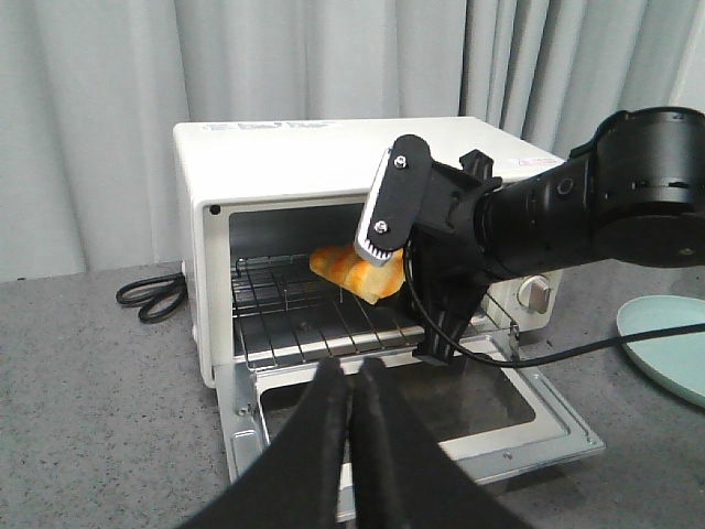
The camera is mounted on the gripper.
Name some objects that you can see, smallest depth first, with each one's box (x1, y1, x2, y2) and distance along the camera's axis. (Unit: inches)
white toaster oven: [174, 117, 604, 483]; 16.0 in
light green plate: [617, 295, 705, 408]; 22.9 in
black coiled cable: [116, 272, 187, 324]; 24.2 in

